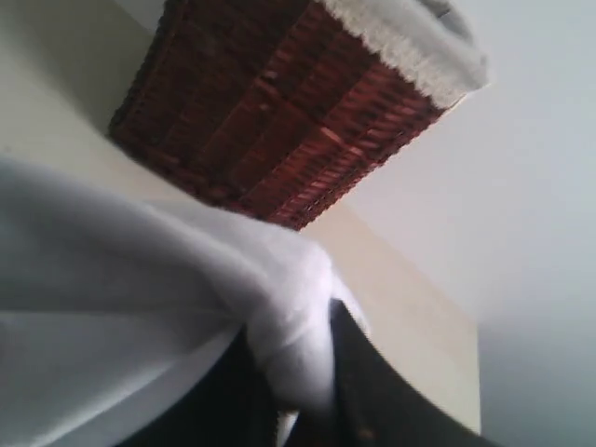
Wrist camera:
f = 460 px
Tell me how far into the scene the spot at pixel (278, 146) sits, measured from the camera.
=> 537mm
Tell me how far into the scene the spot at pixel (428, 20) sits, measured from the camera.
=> 432mm
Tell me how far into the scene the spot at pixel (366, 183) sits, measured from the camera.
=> 804mm
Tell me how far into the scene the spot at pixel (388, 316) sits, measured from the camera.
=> 725mm
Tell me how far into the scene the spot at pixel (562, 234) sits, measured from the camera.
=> 726mm
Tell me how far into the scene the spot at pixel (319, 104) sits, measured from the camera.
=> 493mm
